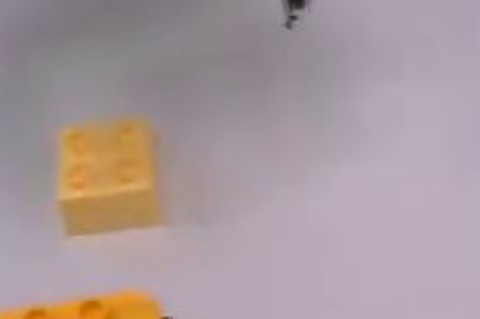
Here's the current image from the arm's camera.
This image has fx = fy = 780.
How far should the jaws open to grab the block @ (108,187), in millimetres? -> 32 millimetres.
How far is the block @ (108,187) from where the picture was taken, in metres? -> 0.258 metres.
